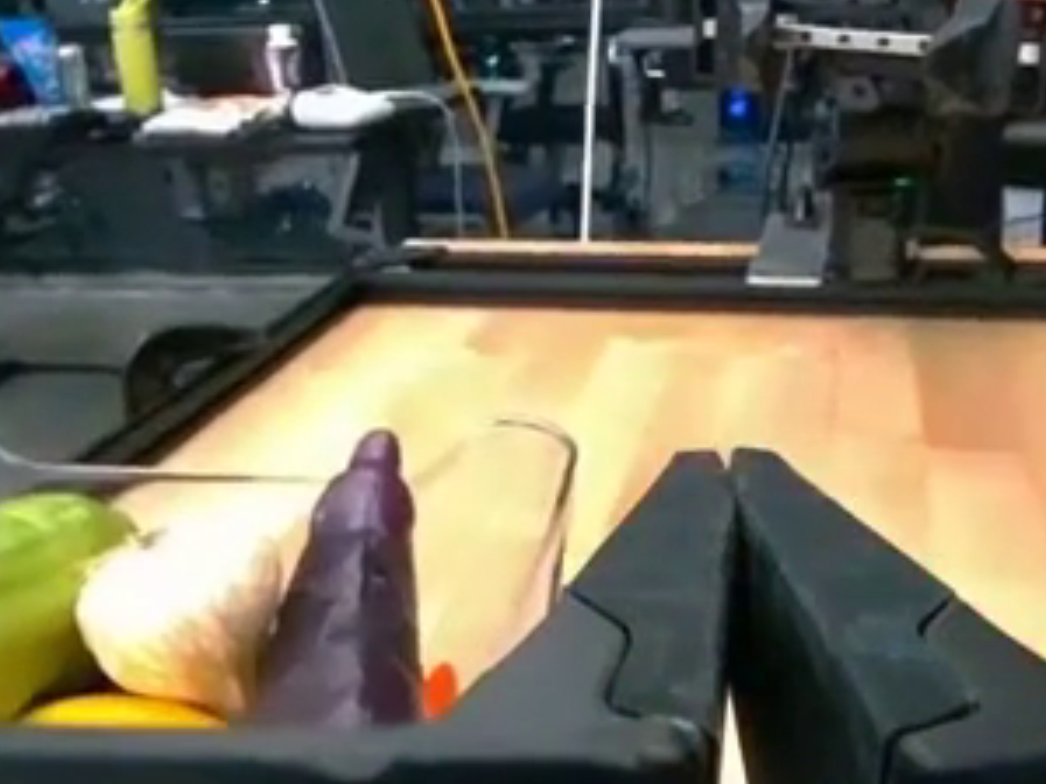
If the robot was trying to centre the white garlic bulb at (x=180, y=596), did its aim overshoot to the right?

Yes.

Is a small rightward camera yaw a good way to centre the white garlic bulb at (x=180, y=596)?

No.

